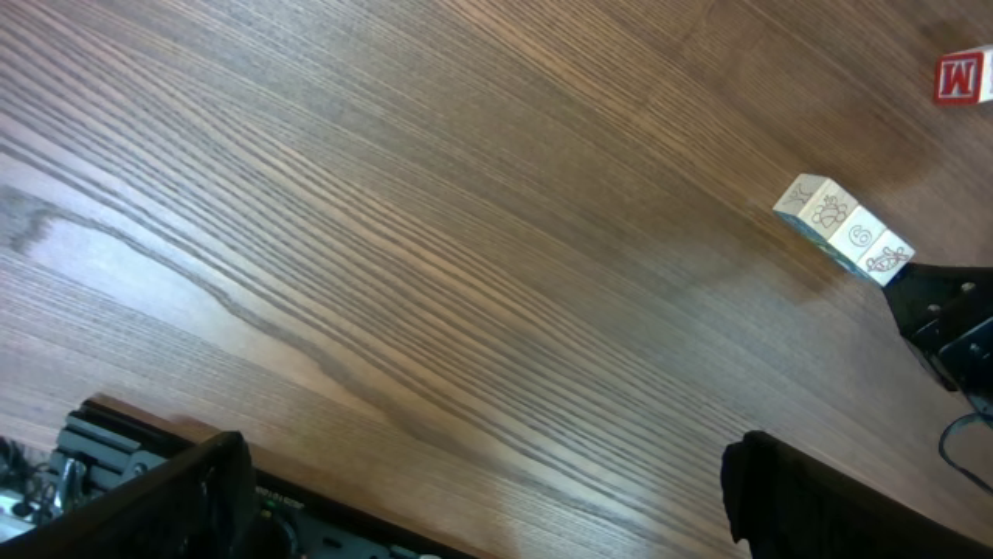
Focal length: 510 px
Input: Which horizontal and vertical shift centers the end effector on the red-rimmed cube at x=964, y=86?
A: left: 29.4 centimeters, down: 4.4 centimeters
B: right: 29.4 centimeters, down: 4.4 centimeters
C: right: 29.4 centimeters, up: 4.4 centimeters
D: left: 29.4 centimeters, up: 4.4 centimeters
Output: C
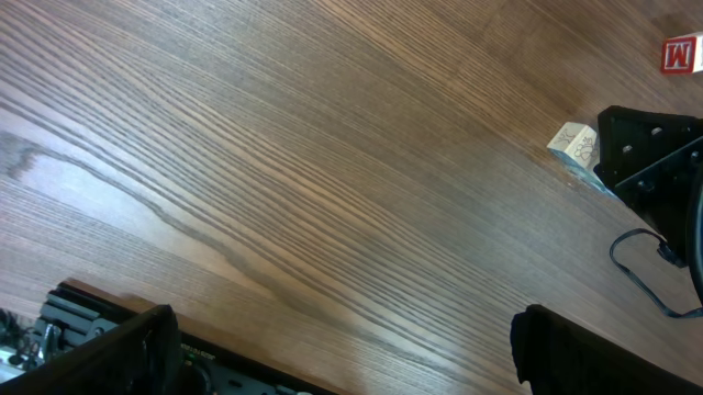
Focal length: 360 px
Input: Which horizontal and vertical shift centers the end effector on the red-rimmed cube at x=682, y=51?
A: right: 29.4 centimeters, up: 5.2 centimeters
B: right: 29.4 centimeters, down: 5.2 centimeters
C: left: 29.4 centimeters, up: 5.2 centimeters
D: left: 29.4 centimeters, down: 5.2 centimeters
Output: A
